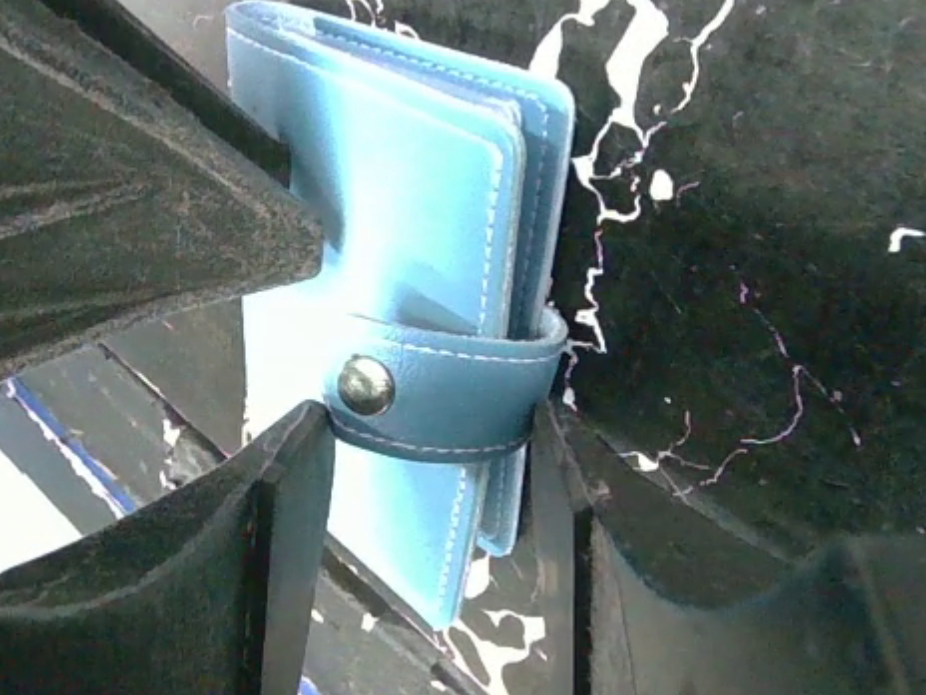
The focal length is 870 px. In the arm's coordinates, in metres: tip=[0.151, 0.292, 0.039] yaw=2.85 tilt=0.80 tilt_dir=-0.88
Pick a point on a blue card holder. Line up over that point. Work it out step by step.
Blue card holder: pixel (420, 128)
Where the gripper would land: (426, 419)
Error right in the picture ~ -0.004 m
Error up in the picture ~ 0.049 m
Picture right, in the arm's axes = (cos(yaw), sin(yaw)) = (cos(2.85), sin(2.85)) = (-0.958, 0.287)
Picture up, in the arm's axes = (-sin(yaw), cos(yaw)) = (-0.287, -0.958)
Move = error right * picture right + error up * picture up = -0.004 * (-0.958, 0.287) + 0.049 * (-0.287, -0.958) = (-0.010, -0.048) m
Goal = tip + move = (0.151, 0.292) + (-0.010, -0.048) = (0.141, 0.244) m
Length of the move = sqrt((-0.010)**2 + (-0.048)**2) = 0.049 m
Lined up before moving (within 0.02 m)? 0.049 >= 0.02, so no
